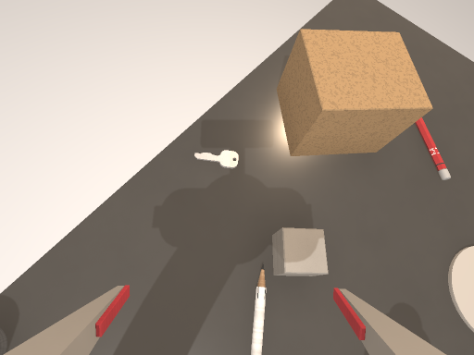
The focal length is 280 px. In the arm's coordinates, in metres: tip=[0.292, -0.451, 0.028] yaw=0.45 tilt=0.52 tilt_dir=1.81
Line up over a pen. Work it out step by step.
Pen: at (258, 315)
Spot straight below the gripper: (215, 291)
Gap right in the picture ≈ 0.036 m
Gap up in the picture ≈ -0.019 m
Picture right, in the arm's axes = (cos(yaw), sin(yaw)) = (cos(0.45), sin(0.45)) = (0.900, 0.435)
Picture up, in the arm's axes = (-sin(yaw), cos(yaw)) = (-0.435, 0.900)
Move = gap right · picture right + gap up · picture up = 0.036 · (0.900, 0.435) + (-0.019) · (-0.435, 0.900) = (0.041, -0.001) m
Target = tip + move = (0.292, -0.451) + (0.041, -0.001) = (0.333, -0.452) m
Length of the move = √(0.041² + (-0.001)²) = 0.041 m
Lined up already (within 0.02 m)? 0.041 ≥ 0.02, so no
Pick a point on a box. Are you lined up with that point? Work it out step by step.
Box: at (348, 91)
Spot straight below the gripper: (215, 291)
Gap right in the picture ≈ 0.102 m
Gap up in the picture ≈ 0.157 m
Picture right, in the arm's axes = (cos(yaw), sin(yaw)) = (cos(0.45), sin(0.45)) = (0.900, 0.435)
Picture up, in the arm's axes = (-sin(yaw), cos(yaw)) = (-0.435, 0.900)
Move = gap right · picture right + gap up · picture up = 0.102 · (0.900, 0.435) + 0.157 · (-0.435, 0.900) = (0.024, 0.186) m
Target = tip + move = (0.292, -0.451) + (0.024, 0.186) = (0.316, -0.265) m
Length of the move = √(0.024² + 0.186²) = 0.188 m
Lined up (within 0.02 m)? 0.188 ≥ 0.02, so no
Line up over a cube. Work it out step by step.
Cube: at (299, 252)
Spot straight below the gripper: (215, 291)
Gap right in the picture ≈ 0.065 m
Gap up in the picture ≈ 0.030 m
Picture right, in the arm's axes = (cos(yaw), sin(yaw)) = (cos(0.45), sin(0.45)) = (0.900, 0.435)
Picture up, in the arm's axes = (-sin(yaw), cos(yaw)) = (-0.435, 0.900)
Move = gap right · picture right + gap up · picture up = 0.065 · (0.900, 0.435) + 0.030 · (-0.435, 0.900) = (0.045, 0.055) m
Target = tip + move = (0.292, -0.451) + (0.045, 0.055) = (0.337, -0.396) m
Length of the move = √(0.045² + 0.055²) = 0.071 m
Lined up already (within 0.02 m)? 0.071 ≥ 0.02, so no
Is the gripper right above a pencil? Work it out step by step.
Pencil: at (432, 150)
Spot straight below the gripper: (215, 291)
Gap right in the picture ≈ 0.247 m
Gap up in the picture ≈ 0.154 m
Picture right, in the arm's axes = (cos(yaw), sin(yaw)) = (cos(0.45), sin(0.45)) = (0.900, 0.435)
Picture up, in the arm's axes = (-sin(yaw), cos(yaw)) = (-0.435, 0.900)
Move = gap right · picture right + gap up · picture up = 0.247 · (0.900, 0.435) + 0.154 · (-0.435, 0.900) = (0.155, 0.246) m
Target = tip + move = (0.292, -0.451) + (0.155, 0.246) = (0.447, -0.205) m
Length of the move = √(0.155² + 0.246²) = 0.291 m
Lined up (within 0.02 m)? 0.291 ≥ 0.02, so no
